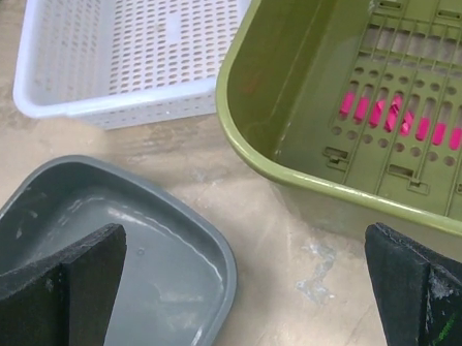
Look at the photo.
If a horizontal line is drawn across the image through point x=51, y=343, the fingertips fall above it.
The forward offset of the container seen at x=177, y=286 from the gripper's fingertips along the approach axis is 9.8 cm.
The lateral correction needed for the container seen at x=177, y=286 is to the left.
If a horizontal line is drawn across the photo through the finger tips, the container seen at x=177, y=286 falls below it.
